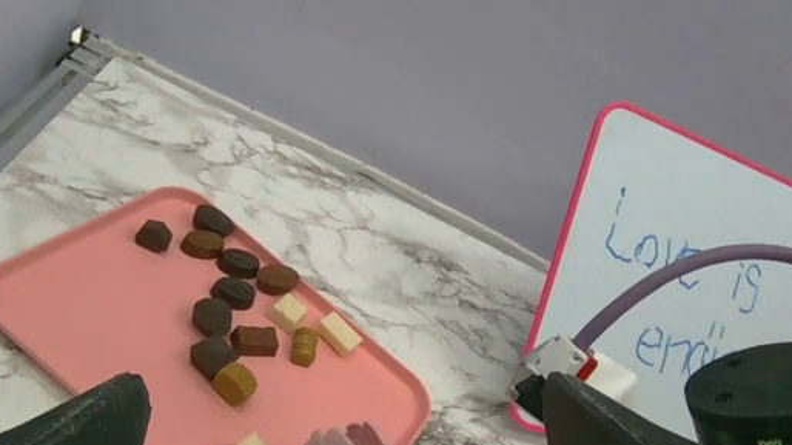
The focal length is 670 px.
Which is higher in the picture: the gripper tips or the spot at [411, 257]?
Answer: the spot at [411, 257]
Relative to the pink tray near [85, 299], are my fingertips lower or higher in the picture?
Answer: lower
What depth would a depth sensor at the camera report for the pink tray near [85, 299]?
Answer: 48.6 cm
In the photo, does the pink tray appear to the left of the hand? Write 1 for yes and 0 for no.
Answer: 1
